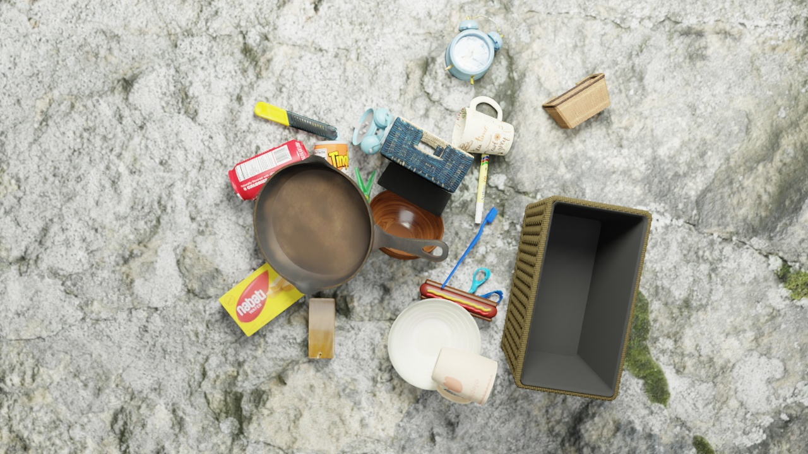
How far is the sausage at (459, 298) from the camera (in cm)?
111.1
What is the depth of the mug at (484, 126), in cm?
108.8
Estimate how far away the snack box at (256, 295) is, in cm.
109.7
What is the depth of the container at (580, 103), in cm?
109.1
